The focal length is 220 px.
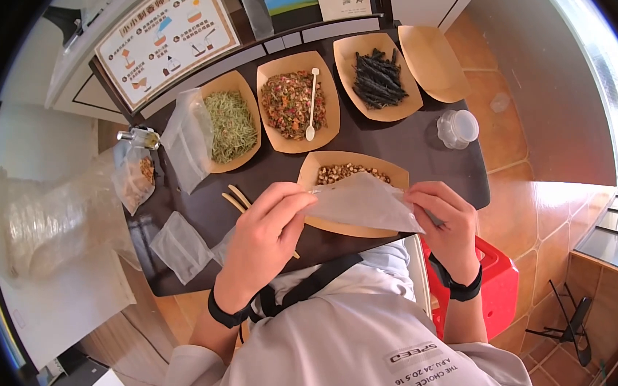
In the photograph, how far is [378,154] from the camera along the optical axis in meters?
4.608

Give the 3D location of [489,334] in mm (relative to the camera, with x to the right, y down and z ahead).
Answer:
(615, 469, 453)

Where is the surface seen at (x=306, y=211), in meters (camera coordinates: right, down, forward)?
(-0.002, 0.020, 0.243)

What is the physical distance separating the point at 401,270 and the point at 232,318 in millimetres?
348

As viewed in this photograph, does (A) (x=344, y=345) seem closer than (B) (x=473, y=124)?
Yes

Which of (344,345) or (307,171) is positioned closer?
(344,345)

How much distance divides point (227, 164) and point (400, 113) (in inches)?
11.75

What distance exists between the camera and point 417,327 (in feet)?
0.675

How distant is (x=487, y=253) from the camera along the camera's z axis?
56.9 centimetres

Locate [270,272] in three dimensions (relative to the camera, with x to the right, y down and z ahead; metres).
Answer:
(-0.043, 0.087, 0.234)

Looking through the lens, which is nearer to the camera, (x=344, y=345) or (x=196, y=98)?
(x=344, y=345)

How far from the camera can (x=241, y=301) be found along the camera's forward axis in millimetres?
230

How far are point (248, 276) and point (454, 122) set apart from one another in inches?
14.38

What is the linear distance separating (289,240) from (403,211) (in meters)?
0.126

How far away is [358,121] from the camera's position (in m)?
0.394

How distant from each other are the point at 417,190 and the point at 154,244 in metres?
0.488

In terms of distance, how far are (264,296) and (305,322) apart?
14.8cm

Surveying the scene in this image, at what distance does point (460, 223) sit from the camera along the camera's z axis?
0.204 metres

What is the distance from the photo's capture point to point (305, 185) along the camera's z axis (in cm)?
35.2

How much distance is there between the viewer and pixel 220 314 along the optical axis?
236mm

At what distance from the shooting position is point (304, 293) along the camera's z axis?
1.151ft
